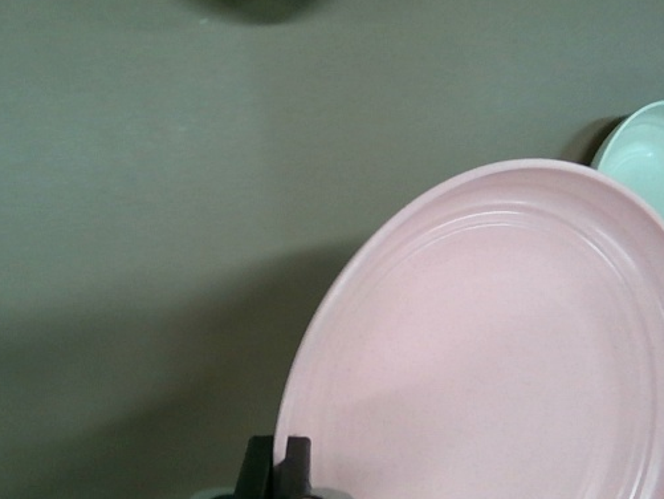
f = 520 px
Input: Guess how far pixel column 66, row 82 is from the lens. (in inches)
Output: 10.2
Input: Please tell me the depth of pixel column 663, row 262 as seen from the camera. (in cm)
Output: 20.3
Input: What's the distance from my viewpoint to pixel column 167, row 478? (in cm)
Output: 28.5
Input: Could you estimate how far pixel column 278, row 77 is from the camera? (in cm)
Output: 31.0
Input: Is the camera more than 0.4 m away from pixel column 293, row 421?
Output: No.
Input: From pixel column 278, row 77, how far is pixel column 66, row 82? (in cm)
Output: 11.7
